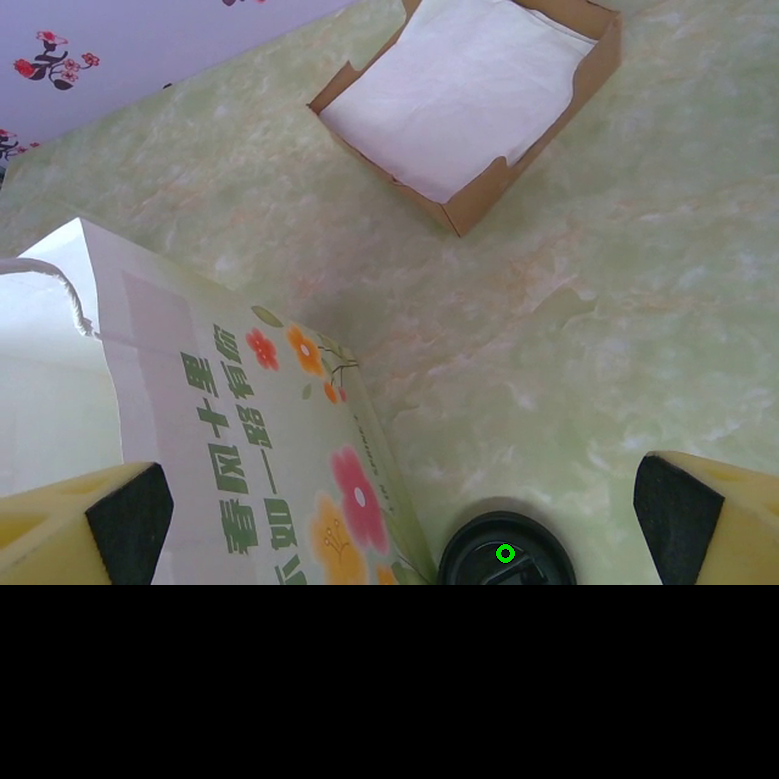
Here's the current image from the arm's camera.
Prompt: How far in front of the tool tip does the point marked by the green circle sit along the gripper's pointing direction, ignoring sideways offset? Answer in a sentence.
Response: For the fingertips to be even with the point marked by the green circle, the arm must advance 14 cm.

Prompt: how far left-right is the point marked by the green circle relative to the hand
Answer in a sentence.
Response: To line the gripper up with the point marked by the green circle, it needs to move 7 cm right.

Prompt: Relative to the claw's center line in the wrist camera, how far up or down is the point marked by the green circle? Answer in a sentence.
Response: In the end effector frame, the vertical misalignment between the approach axis and the point marked by the green circle is 21 cm down.

